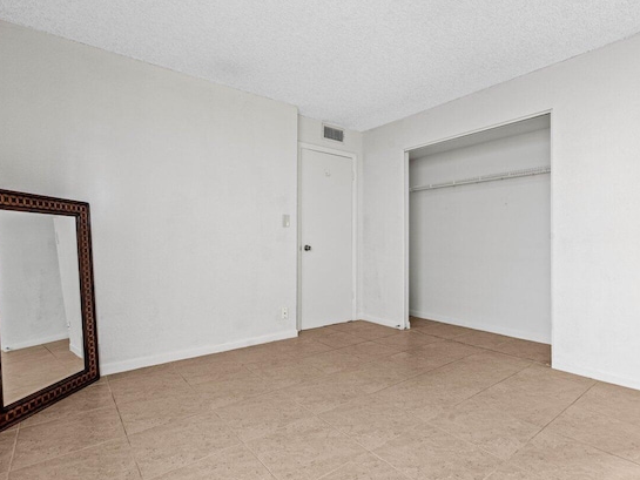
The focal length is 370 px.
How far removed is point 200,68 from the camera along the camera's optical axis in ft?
11.2

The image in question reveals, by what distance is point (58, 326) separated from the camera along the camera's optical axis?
274 cm

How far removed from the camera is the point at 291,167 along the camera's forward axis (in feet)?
14.0

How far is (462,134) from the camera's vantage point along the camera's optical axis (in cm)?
391

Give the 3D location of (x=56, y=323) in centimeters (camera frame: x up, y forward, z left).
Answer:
(-60, 274, 188)

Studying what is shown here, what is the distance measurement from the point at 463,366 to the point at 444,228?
2272 mm

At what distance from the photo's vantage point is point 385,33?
2740mm

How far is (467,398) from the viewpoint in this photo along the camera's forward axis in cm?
253

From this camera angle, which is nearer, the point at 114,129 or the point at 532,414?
the point at 532,414

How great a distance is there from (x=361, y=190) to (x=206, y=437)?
375 cm

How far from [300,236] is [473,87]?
254cm

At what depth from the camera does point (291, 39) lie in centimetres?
287

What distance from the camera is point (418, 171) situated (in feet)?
17.5

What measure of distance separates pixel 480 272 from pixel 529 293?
25.0 inches

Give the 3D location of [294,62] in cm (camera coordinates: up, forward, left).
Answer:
(157, 325, 22)

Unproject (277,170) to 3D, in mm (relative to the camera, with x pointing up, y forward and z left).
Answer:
(783, 4150, 468)

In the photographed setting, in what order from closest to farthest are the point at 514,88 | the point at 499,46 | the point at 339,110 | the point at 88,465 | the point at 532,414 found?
the point at 88,465 < the point at 532,414 < the point at 499,46 < the point at 514,88 < the point at 339,110

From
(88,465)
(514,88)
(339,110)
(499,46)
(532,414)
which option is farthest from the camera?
(339,110)

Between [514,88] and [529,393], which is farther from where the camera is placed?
[514,88]

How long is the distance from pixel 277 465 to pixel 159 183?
2578 mm

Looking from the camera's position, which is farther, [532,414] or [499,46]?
[499,46]

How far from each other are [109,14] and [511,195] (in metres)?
4.20

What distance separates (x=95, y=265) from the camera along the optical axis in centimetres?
309
